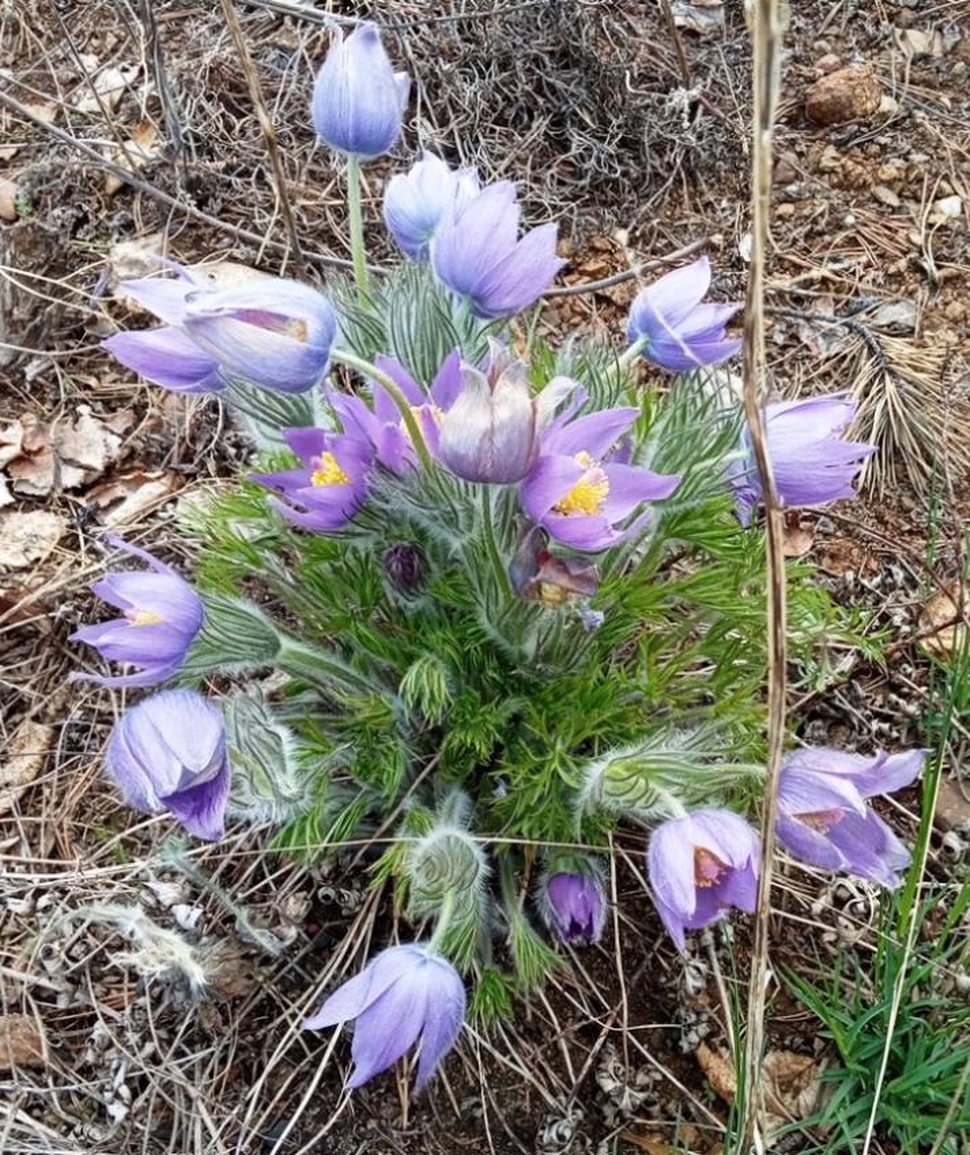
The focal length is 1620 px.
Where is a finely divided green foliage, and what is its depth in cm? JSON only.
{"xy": [491, 648], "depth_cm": 54.1}
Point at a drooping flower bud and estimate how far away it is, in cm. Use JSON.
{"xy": [173, 759], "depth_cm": 46.4}
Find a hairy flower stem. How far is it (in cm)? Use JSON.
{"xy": [357, 227], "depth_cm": 51.9}
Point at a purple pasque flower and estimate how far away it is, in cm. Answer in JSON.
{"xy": [397, 1011], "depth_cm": 46.8}
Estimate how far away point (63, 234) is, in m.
0.766
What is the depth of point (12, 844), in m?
0.624
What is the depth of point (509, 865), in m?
0.568
